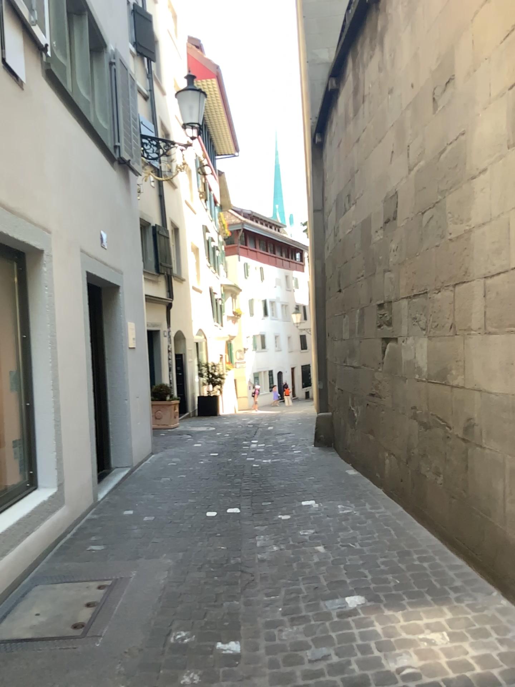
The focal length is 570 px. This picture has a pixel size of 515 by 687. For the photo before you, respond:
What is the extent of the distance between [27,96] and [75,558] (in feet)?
10.1

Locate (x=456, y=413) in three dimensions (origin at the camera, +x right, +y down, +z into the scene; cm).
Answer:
(115, 42, 332)

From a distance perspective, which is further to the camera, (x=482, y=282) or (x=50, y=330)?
(x=50, y=330)

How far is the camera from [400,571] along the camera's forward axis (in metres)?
3.20

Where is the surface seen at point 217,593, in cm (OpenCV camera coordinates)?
(-23, 137, 312)

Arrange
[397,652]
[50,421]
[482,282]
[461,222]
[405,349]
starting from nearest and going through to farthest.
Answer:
[397,652]
[482,282]
[461,222]
[50,421]
[405,349]

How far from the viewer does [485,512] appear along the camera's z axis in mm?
2943

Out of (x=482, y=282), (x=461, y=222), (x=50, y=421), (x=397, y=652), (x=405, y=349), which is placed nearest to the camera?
(x=397, y=652)

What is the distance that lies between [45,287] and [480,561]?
3.29 m

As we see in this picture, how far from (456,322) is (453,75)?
1.43 meters

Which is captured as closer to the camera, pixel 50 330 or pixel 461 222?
pixel 461 222

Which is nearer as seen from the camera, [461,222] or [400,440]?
[461,222]

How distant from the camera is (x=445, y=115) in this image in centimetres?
344

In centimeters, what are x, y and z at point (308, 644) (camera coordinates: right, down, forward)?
(22, 133, 252)

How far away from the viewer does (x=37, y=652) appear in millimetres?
2561

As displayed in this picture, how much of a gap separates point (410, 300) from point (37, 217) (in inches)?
105

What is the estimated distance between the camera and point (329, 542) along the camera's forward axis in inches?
150

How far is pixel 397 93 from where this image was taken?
14.6 feet

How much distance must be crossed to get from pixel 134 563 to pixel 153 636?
93 centimetres

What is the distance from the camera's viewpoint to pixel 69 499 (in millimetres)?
4238

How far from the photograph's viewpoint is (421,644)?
2.42 meters

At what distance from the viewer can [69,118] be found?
16.2ft

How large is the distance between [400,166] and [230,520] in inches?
119
